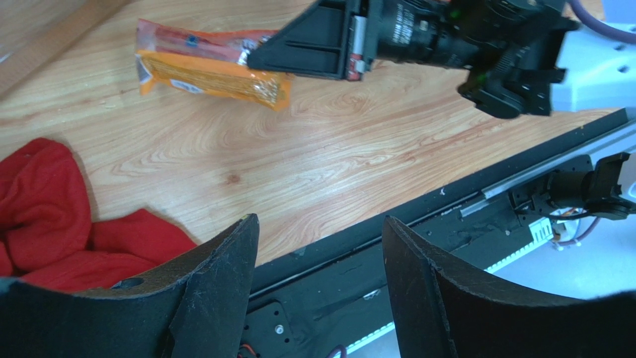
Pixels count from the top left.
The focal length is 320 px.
left or right from the fingertips to the red cloth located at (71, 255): left
the orange bag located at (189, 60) lateral side vs the fingertips: left
